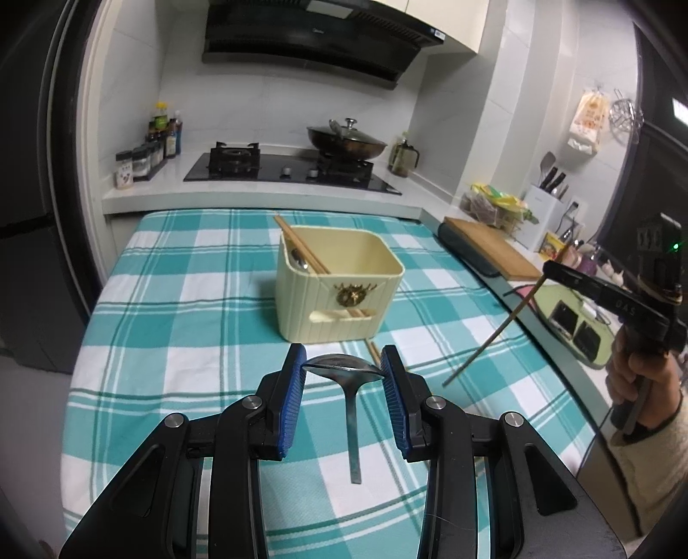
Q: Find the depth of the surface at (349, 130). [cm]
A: Somewhere near 89.0 centimetres.
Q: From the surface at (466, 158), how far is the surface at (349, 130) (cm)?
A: Roughly 48.4 centimetres in a straight line.
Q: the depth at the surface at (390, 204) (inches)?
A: The depth is 32.5 inches.
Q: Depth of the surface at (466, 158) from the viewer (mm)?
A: It's roughly 905 millimetres from the lens.
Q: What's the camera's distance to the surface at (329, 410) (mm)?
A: It's 301 millimetres away.
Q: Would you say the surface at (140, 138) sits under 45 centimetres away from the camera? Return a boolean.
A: False
